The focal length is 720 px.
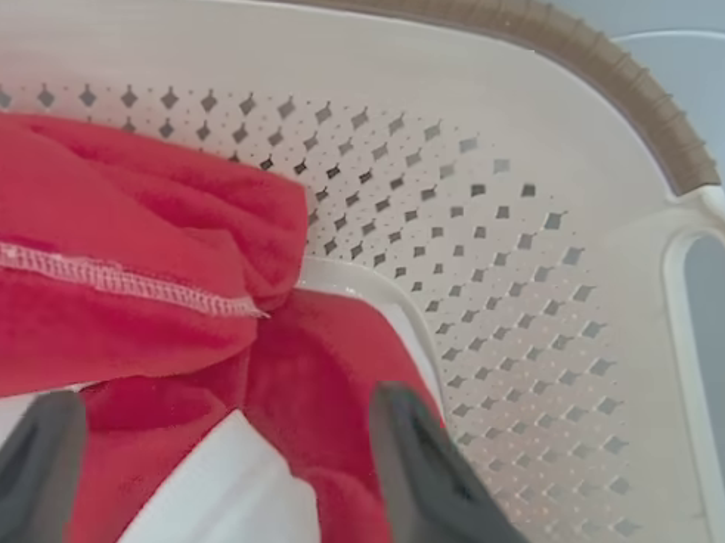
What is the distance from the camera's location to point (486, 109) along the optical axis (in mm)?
227

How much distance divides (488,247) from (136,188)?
0.399 ft

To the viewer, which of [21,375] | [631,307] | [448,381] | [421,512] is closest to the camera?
[421,512]

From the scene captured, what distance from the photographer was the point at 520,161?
235 mm

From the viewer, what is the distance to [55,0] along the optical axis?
0.568 feet

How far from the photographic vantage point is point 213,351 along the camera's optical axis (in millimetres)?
204

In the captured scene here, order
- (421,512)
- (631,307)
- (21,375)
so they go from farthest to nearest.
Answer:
1. (631,307)
2. (21,375)
3. (421,512)

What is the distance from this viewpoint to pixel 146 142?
8.61 inches

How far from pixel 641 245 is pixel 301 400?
0.391ft

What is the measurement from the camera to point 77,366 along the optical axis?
0.179m

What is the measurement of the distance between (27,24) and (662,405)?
196mm

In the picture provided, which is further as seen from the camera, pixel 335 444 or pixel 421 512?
pixel 335 444

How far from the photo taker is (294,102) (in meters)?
0.223

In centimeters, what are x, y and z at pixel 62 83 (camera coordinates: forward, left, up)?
(19.8, 8.4, 5.3)

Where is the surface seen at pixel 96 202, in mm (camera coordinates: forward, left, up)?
(186, 70, 19)

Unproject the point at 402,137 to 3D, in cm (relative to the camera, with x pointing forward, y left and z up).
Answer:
(24.0, -1.2, 4.3)

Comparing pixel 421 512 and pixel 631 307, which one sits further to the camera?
pixel 631 307

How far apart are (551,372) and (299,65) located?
125 millimetres

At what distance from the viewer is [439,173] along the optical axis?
254 millimetres

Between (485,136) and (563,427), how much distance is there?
0.094 meters

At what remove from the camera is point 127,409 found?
0.192 m

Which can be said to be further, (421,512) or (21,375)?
(21,375)

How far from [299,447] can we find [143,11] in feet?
0.474
